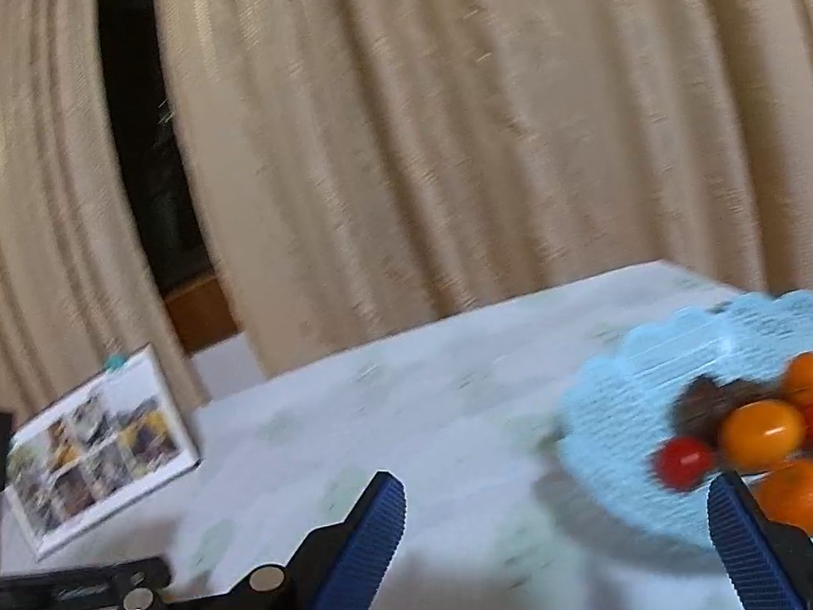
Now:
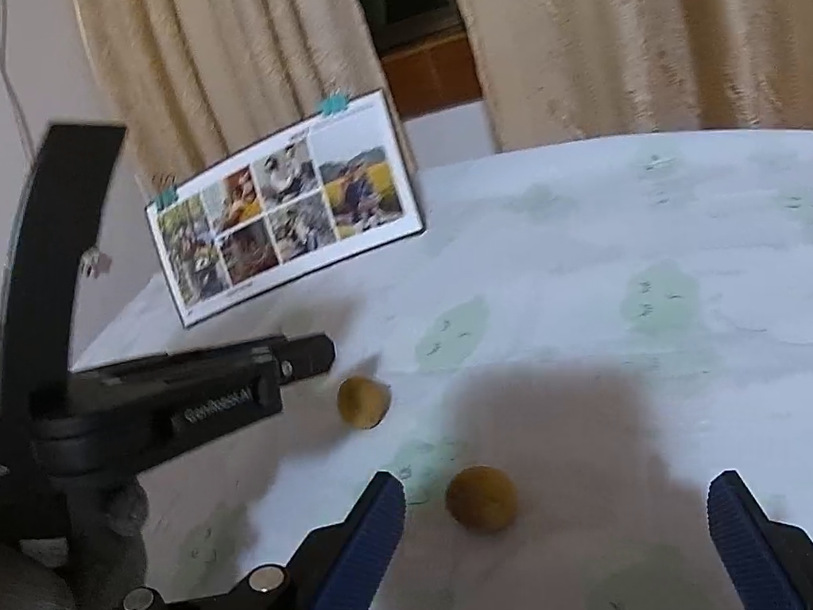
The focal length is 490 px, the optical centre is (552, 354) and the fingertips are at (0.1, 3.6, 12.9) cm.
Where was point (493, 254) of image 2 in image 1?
[242, 478]
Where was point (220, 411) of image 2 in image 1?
[82, 596]
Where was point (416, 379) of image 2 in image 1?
[189, 583]
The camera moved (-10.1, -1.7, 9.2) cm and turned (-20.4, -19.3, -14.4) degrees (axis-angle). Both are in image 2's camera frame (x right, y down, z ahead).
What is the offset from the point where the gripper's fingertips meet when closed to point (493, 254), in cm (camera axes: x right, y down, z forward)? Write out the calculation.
In image 1: (242, 478)
Lens distortion: too large to triangulate
Depth by eye ≈ 35.8 cm
Right of the camera = (x − centre x) × depth / focal length = (493 − 552) × 35.8 / 490 = -4.3 cm
Down from the camera = (y − centre y) × depth / focal length = (254 − 354) × 35.8 / 490 = -7.3 cm
From the fingertips = (right, down, depth) − fingertips = (-4.3, -7.3, 35.8) − (0.1, 3.6, 12.9) = (-4.4, -10.9, 22.9) cm
Between the fingers? no
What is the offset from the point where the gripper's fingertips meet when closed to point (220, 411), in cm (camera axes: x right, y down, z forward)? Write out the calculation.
In image 1: (82, 596)
Lens distortion: too large to triangulate
Depth by eye ≈ 11.6 cm
Right of the camera ≈ -9.5 cm
Down from the camera ≈ 1.6 cm
From the fingertips = (right, down, depth) − fingertips = (-9.5, 1.6, 11.6) − (0.1, 3.6, 12.9) = (-9.6, -2.0, -1.3) cm
Between the fingers? no
